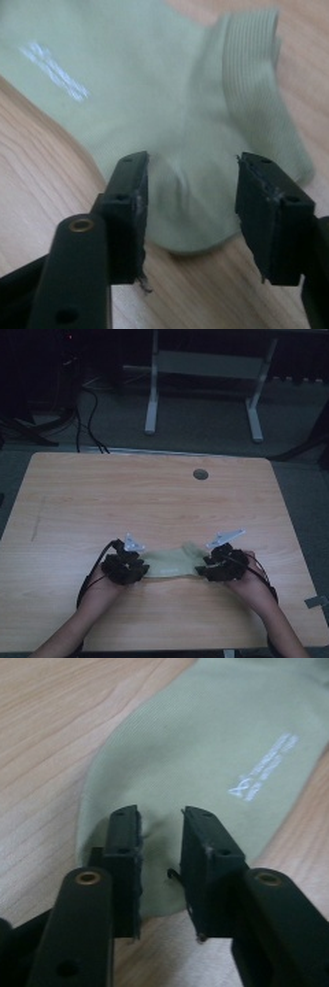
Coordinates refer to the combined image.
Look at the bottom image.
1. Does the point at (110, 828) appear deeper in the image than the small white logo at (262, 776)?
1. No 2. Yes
1. No
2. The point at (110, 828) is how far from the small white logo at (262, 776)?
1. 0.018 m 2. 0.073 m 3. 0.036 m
2. 0.073 m
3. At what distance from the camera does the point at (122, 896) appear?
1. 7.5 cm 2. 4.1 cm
1. 7.5 cm
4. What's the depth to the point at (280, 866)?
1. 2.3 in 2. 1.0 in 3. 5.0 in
3. 5.0 in
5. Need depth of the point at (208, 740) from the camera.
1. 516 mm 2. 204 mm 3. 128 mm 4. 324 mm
3. 128 mm
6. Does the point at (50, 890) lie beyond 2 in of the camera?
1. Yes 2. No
1. Yes
